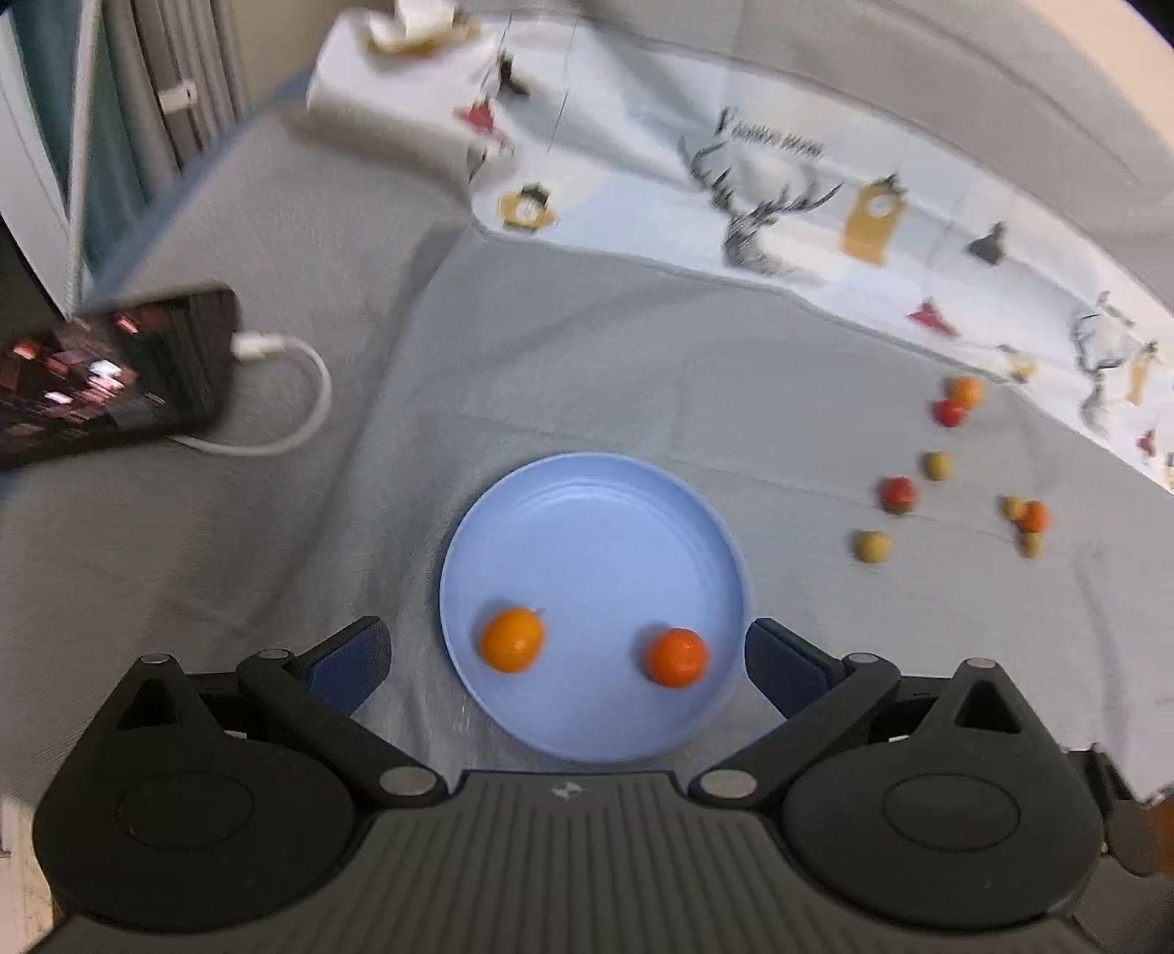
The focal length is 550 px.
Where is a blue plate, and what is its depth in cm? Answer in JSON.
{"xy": [605, 544], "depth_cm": 35.1}
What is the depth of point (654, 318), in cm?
44.5
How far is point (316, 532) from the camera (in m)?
0.28
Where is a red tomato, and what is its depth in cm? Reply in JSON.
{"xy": [952, 412], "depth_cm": 44.5}
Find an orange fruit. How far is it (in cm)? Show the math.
Position in the image: (511, 641)
Endpoints: (493, 619), (534, 660)
Apparent span = sqrt((534 - 493)^2 + (660 - 619)^2) = 58 px
Physical span: about 3.3 cm
Depth = focal length * physical span / apparent span = 550 * 3.3 / 58 = 31.3 cm
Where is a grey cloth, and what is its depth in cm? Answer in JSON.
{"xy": [486, 362], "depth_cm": 40.1}
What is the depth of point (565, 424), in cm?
39.1
